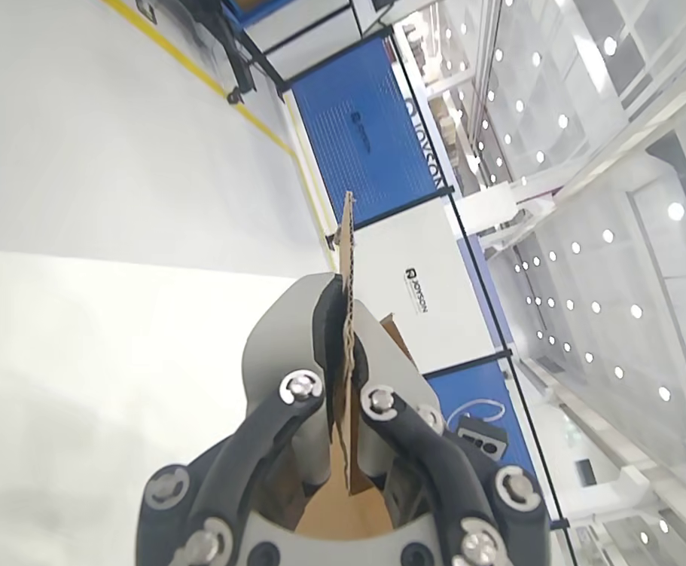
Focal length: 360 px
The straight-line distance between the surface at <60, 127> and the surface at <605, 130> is 5.52 metres.
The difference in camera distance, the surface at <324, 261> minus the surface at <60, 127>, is 2.00 metres.
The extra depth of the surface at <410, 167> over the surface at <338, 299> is 2.98 metres.
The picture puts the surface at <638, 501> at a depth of 4.48 metres.
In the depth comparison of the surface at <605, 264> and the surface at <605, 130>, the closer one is the surface at <605, 130>.
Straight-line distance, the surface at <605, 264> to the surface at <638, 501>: 3.41 metres.
